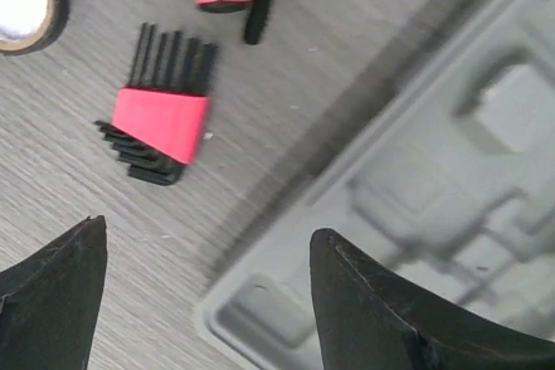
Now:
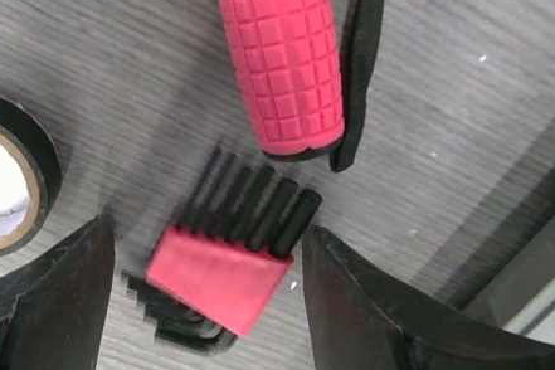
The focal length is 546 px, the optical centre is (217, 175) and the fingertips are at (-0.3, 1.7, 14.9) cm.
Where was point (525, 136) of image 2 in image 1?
[371, 49]
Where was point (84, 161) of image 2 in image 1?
[86, 9]
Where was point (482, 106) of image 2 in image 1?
[345, 21]
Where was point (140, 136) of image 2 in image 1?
out of view
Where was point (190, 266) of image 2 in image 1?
[142, 110]
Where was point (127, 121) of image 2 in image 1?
out of view
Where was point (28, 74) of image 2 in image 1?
out of view
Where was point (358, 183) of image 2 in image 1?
[260, 59]
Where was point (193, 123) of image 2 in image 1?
out of view
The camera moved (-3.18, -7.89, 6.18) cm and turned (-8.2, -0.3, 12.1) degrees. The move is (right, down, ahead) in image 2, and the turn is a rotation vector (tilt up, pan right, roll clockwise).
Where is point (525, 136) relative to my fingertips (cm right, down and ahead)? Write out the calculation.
Same point in image 1: (371, 49)
Lens distortion: small
Without the rotation = (371, 49) rotated by (8.2, 0.3, -12.1) degrees = (342, -68)
Parallax in y = -68 - 136 = -204 px
Pixels from centre = -68 - 175 = -243 px
Depth = (focal length * move down - pixels from centre * move ahead) / parallax = (546 * (-7.89) - (-243) * 6.18) / (-204) = (-4307.94 - (-1501.74)) / (-204) = -2806.2 / (-204) = 13.8 cm
Right of the camera = (x - centre x) * depth / focal length = (525 - 217) * 13.8 / 546 = 7.8 cm
Down from the camera = (y - centre y) * depth / focal length = (136 - 175) * 13.8 / 546 = -1.0 cm
Offset = (right, down, depth) - fingertips = (7.8, -1.0, 13.8) - (-0.3, 1.7, 14.9) = (8.1, -2.7, -1.1) cm
Would closing now pinch that exact spot? no
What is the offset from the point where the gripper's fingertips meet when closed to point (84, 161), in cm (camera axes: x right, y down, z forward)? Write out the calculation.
Same point in image 1: (86, 9)
Lens distortion: small
Without the rotation = (86, 9) rotated by (8.2, 0.3, -12.1) degrees = (40, -47)
Parallax in y = -47 - 161 = -208 px
Pixels from centre = -47 - 175 = -222 px
Depth = (focal length * move down - pixels from centre * move ahead) / parallax = (546 * (-7.89) - (-222) * 6.18) / (-208) = (-4307.94 - (-1371.96)) / (-208) = -2935.98 / (-208) = 14.1 cm
Right of the camera = (x - centre x) * depth / focal length = (84 - 217) * 14.1 / 546 = -3.4 cm
Down from the camera = (y - centre y) * depth / focal length = (161 - 175) * 14.1 / 546 = -0.4 cm
Offset = (right, down, depth) - fingertips = (-3.4, -0.4, 14.1) - (-0.3, 1.7, 14.9) = (-3.1, -2.1, -0.8) cm
Would closing now pinch that exact spot? no
